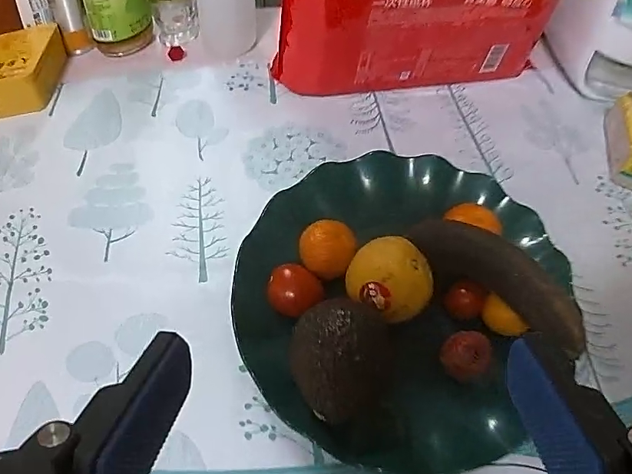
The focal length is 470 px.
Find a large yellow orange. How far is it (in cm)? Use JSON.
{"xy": [389, 276], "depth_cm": 27.4}
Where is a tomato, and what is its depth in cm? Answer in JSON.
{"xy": [293, 288], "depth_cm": 29.5}
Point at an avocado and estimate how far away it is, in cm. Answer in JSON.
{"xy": [339, 361], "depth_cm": 24.2}
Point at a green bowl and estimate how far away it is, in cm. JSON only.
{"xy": [531, 225], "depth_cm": 34.9}
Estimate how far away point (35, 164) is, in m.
0.371
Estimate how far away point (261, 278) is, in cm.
30.8
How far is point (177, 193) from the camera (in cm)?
36.7
